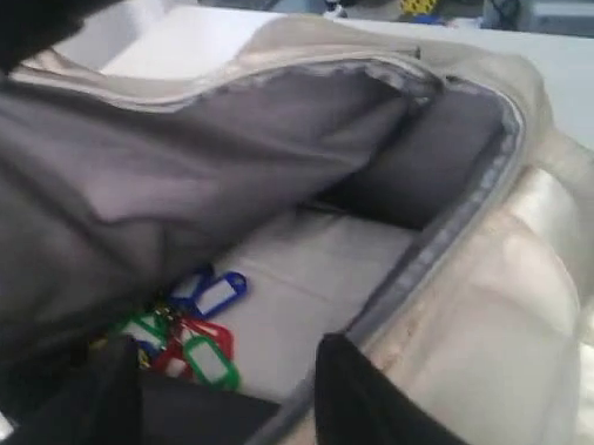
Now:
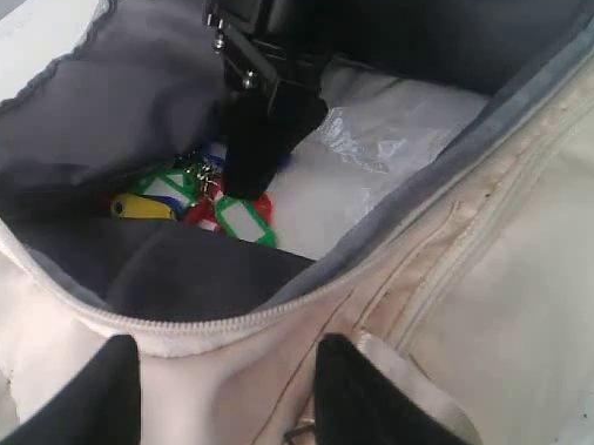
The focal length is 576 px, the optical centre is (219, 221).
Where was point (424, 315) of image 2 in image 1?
out of view
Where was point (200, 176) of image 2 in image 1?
[169, 317]
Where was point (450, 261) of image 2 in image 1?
hidden
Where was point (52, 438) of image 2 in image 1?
on the gripper
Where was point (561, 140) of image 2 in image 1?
[469, 273]
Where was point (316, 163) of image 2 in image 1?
[272, 297]
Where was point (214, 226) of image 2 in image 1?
[182, 364]
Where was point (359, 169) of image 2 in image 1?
[310, 301]
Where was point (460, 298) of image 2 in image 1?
hidden
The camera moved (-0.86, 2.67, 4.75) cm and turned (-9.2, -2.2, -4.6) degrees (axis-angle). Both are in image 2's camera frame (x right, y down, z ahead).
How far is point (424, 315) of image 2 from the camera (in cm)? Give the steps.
Match in image 1: out of view, so can't triangulate
Depth by eye ~ 20.7 cm
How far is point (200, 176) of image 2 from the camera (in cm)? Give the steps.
Match in image 1: (169, 317)
Lens distortion: small
Corrected for the turn = (169, 317) rotated by (9.2, 2.2, 4.6) degrees = (188, 220)
Disparity in y = 220 - 176 = 44 px
Pixels from centre = 220 - 221 = -1 px
Depth = (focal length * move down - pixels from centre * move ahead) / disparity = (576 * 2.67 - (-1) * 4.75) / 44 = (1537.92 - (-4.75)) / 44 = 1542.67 / 44 = 35.1 cm
